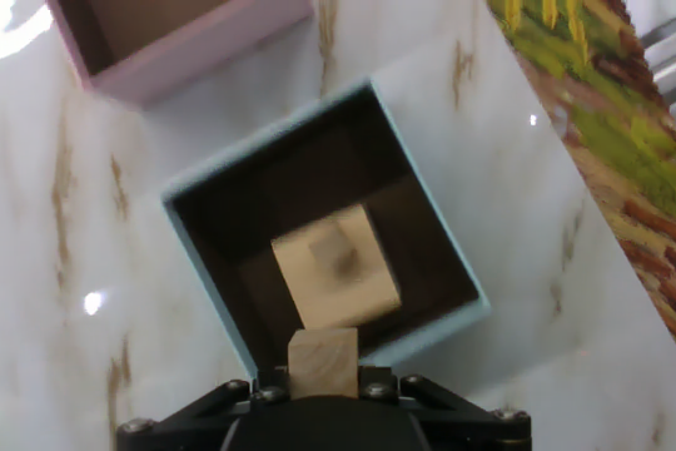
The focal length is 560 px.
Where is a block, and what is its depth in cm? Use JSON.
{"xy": [328, 256], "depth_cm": 32.2}
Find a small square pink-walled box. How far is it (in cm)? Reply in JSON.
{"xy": [132, 43], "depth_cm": 39.9}
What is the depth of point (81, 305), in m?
0.415
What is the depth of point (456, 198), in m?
0.386
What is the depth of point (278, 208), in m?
0.395
